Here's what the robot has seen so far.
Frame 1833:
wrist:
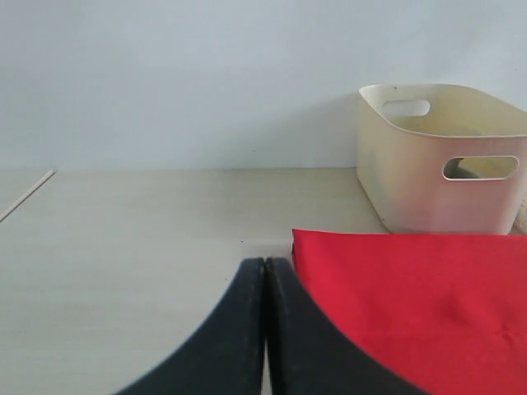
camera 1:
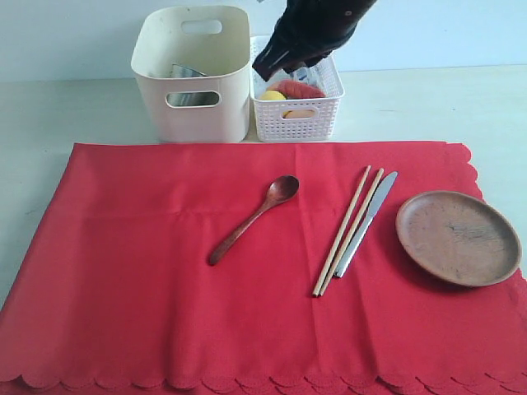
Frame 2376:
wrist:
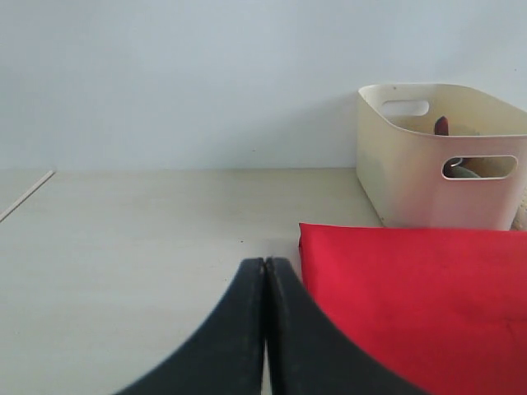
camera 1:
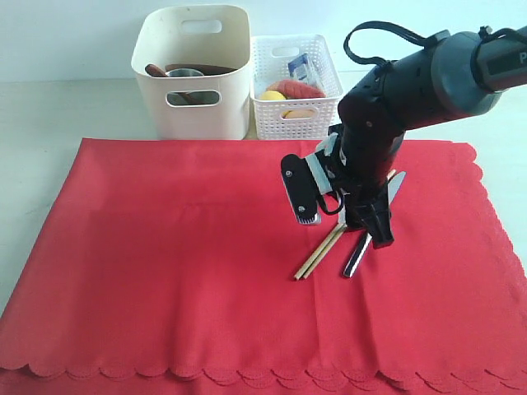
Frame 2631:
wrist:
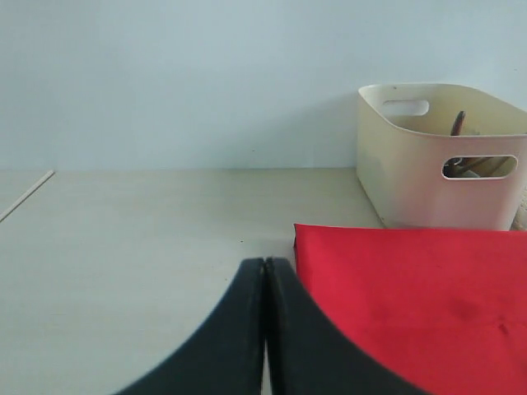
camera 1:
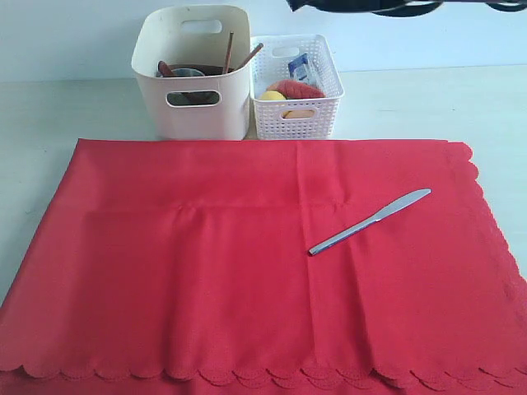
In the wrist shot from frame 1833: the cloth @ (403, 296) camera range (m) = 0.399
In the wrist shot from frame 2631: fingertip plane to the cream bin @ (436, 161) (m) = 0.308
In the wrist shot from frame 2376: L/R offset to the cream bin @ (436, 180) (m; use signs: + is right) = +0.198
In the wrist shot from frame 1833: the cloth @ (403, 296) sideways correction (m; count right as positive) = +0.137
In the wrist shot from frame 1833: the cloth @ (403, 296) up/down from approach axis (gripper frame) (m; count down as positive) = +0.176
